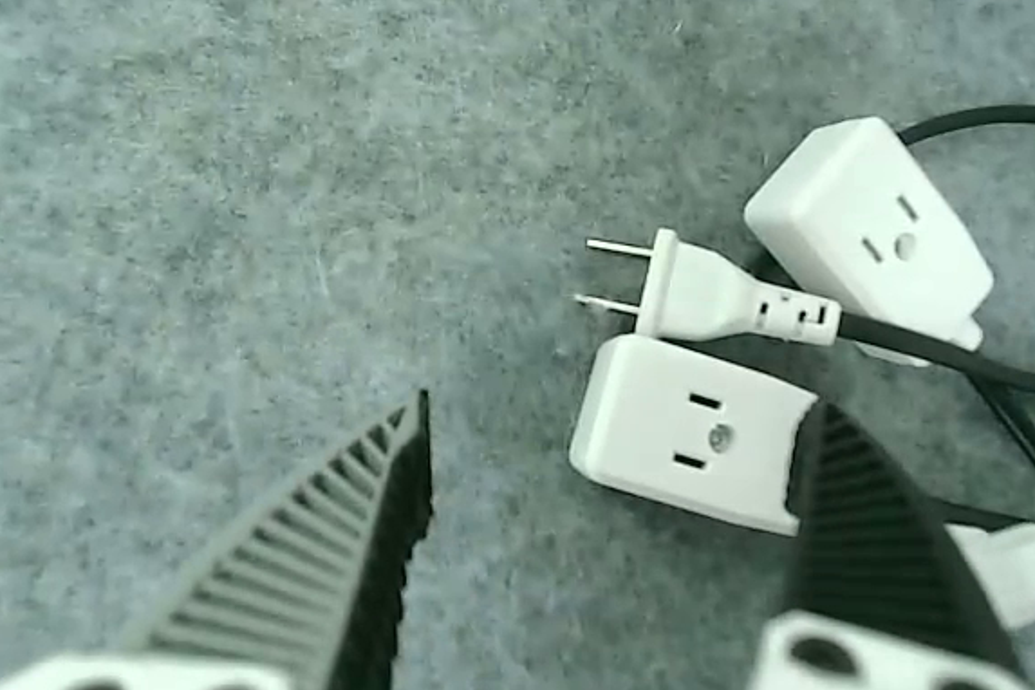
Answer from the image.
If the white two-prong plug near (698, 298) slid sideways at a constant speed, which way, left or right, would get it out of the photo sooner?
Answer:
Right.
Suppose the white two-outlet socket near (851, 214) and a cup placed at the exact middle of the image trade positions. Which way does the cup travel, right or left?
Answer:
Right.
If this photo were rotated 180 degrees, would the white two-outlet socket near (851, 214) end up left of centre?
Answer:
Yes.
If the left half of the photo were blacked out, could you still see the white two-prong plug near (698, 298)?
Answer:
Yes.
